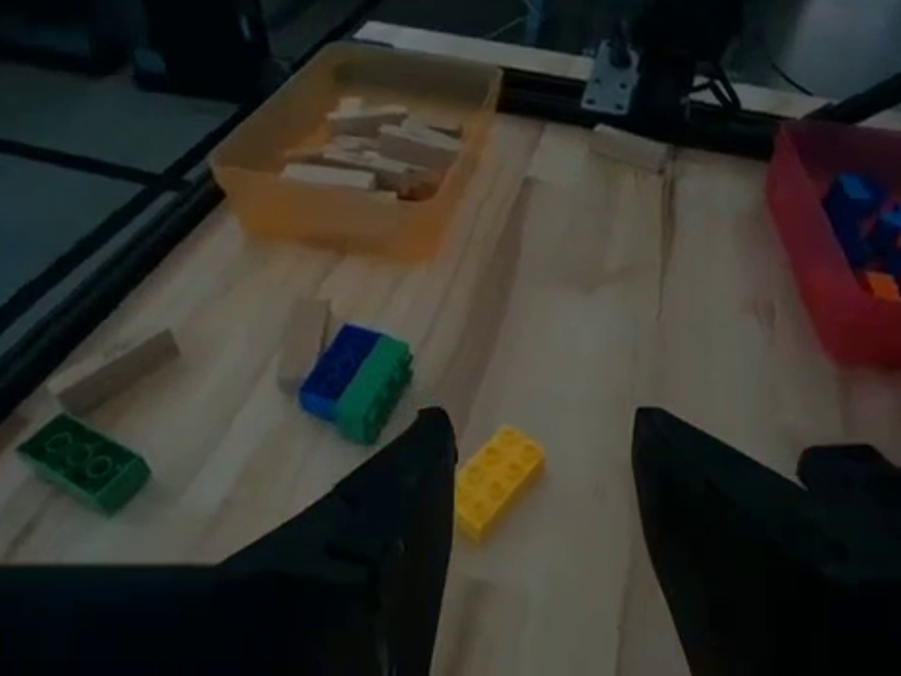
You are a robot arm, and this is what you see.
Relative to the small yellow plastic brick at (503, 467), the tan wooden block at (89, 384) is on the left in the image.
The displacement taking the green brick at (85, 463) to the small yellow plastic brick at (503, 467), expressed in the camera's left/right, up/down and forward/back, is 232mm right, 5mm down and 18mm forward.
